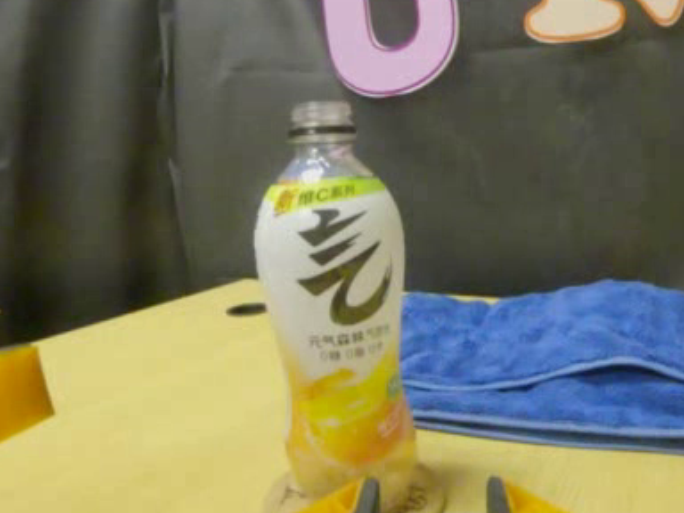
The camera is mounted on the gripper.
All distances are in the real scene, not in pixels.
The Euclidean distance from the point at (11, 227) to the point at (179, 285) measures thirty-five centimetres.
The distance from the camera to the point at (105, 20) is ninety-seven centimetres.
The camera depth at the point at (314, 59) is eighty-seven centimetres.
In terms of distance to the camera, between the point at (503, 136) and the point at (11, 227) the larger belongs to the point at (11, 227).
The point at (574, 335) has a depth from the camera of thirty-six centimetres.
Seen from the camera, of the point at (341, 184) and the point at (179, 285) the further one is the point at (179, 285).
